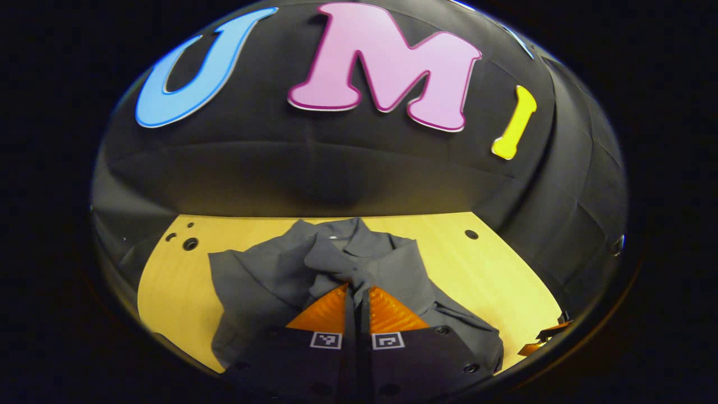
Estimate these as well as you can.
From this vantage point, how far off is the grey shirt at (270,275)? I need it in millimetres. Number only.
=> 292
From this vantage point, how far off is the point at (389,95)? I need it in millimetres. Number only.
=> 246
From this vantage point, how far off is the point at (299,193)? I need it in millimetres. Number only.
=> 390
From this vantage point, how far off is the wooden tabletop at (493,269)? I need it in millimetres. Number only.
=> 370
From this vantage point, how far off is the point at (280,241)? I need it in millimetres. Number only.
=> 378
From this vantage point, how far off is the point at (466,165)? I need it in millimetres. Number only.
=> 402
